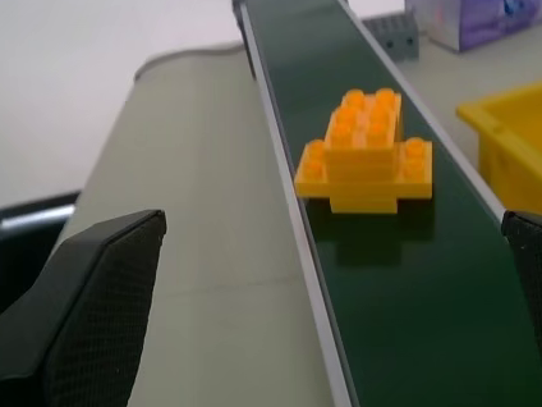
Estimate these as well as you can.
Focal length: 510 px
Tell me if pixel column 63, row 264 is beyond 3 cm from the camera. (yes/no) yes
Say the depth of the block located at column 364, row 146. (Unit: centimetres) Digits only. 22.1
